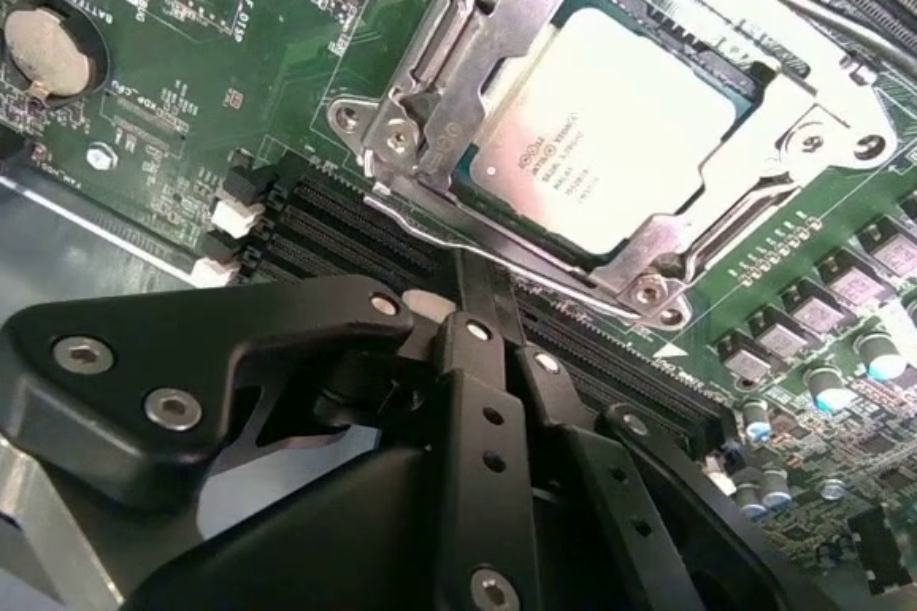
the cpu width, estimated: 44mm.
